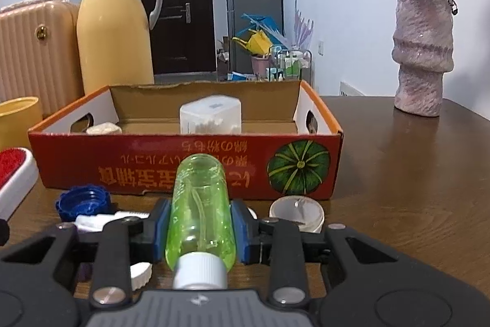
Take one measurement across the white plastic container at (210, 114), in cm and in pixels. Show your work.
Actual size ≈ 6.4 cm
Edges: (179, 114), (241, 114)
Apparent size = 241 - 179 = 62 px
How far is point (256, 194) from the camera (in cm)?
28.8
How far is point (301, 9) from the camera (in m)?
2.156
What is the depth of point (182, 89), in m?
0.494
